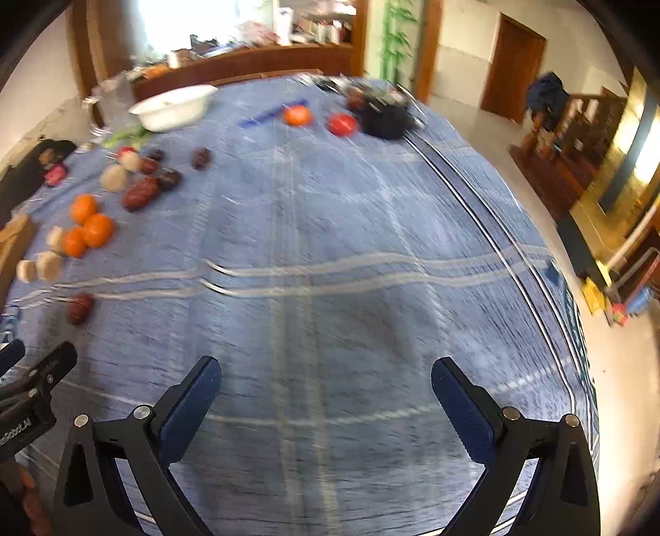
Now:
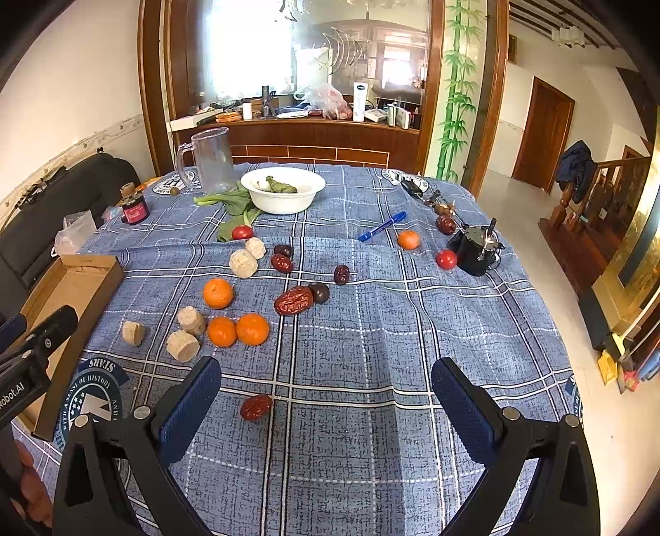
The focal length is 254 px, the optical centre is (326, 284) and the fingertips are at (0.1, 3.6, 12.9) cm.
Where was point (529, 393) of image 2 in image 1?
[477, 274]
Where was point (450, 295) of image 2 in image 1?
[336, 153]
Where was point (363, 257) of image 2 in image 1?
[234, 139]
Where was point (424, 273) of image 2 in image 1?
[308, 140]
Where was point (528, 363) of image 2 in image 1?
[471, 231]
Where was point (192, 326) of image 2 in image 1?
[55, 244]
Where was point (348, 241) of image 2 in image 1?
[221, 128]
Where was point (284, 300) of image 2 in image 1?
[129, 194]
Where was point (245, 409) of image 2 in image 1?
[68, 312]
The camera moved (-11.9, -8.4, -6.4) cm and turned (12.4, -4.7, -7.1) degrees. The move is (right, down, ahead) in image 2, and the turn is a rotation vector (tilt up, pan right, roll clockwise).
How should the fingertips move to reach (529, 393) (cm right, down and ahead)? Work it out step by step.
Same point in image 1: (477, 274)
Lens distortion: too large to triangulate
Estimated depth ≈ 19.3 cm
Right of the camera ≈ 22.6 cm
Down from the camera ≈ 12.0 cm
From the fingertips = (right, down, depth) − fingertips = (22.6, 12.0, 19.3) − (0.1, 3.6, 12.9) = (22.5, 8.4, 6.4) cm
Between the fingers? no
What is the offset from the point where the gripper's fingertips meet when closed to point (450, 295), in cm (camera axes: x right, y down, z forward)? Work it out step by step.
Same point in image 1: (336, 153)
Lens distortion: too large to triangulate
Estimated depth ≈ 29.3 cm
Right of the camera ≈ 15.7 cm
Down from the camera ≈ 1.3 cm
From the fingertips = (right, down, depth) − fingertips = (15.7, 1.3, 29.3) − (0.1, 3.6, 12.9) = (15.6, -2.3, 16.4) cm
Between the fingers? no
